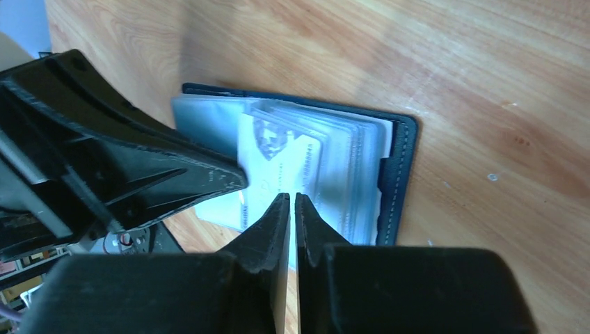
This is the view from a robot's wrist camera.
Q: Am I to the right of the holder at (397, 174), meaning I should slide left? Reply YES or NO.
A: NO.
